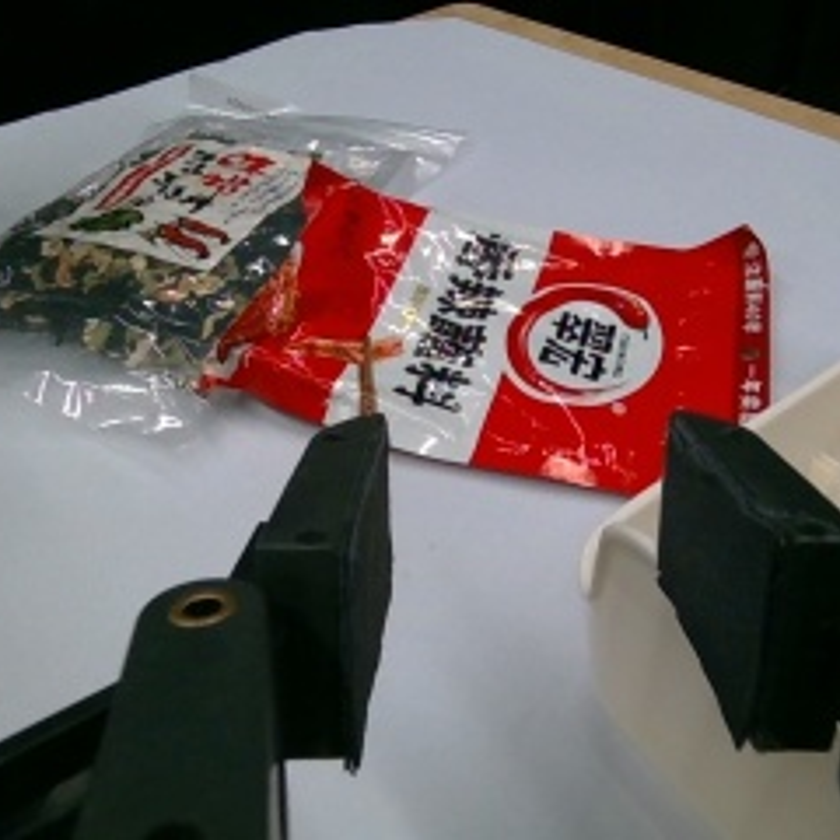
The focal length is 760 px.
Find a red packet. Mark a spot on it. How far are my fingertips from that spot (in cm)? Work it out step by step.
Where the fingertips would meet: pixel (524, 465), depth ≈ 11.2 cm
Red packet: pixel (523, 341), depth ≈ 31.4 cm
Ahead = object depth − fingertip depth = 31.4 − 11.2 = 20.2 cm
Right of the fingertips ≈ 1.5 cm
Down from the fingertips ≈ -3.9 cm
Distance = √(ahead² + right² + down²) = √(20.2² + 1.5² + (-3.9)²) = 20.6 cm
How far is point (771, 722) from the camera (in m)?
0.075
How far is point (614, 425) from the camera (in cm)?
27.8
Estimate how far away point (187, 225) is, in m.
0.363
